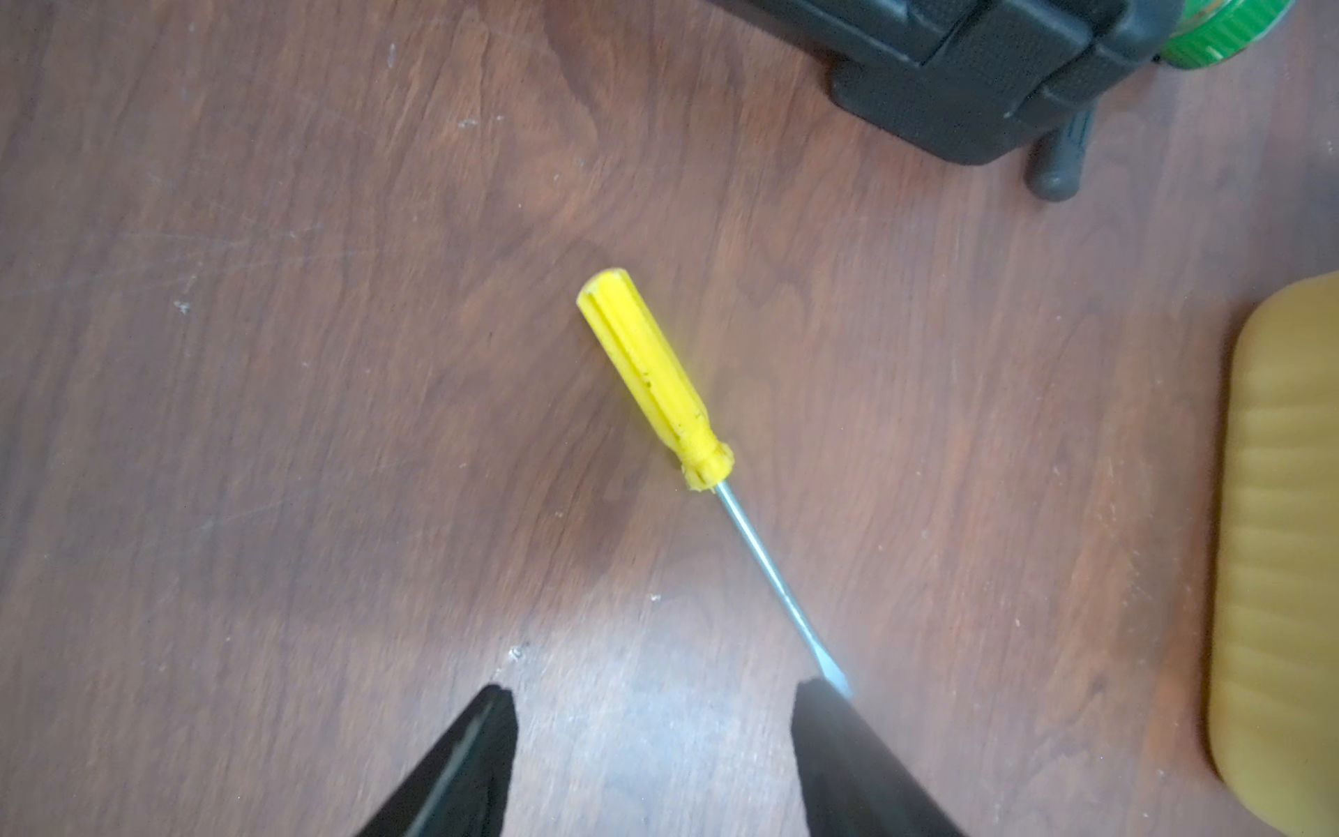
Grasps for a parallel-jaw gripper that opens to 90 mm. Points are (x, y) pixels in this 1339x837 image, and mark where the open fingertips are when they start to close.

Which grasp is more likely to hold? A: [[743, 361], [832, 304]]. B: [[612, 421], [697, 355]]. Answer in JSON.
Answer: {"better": "B", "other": "misses"}

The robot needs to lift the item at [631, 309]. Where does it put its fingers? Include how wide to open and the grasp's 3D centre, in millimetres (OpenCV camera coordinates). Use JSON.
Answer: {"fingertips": [[604, 421], [701, 350]], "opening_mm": 39, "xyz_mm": [-2, -13, 152]}

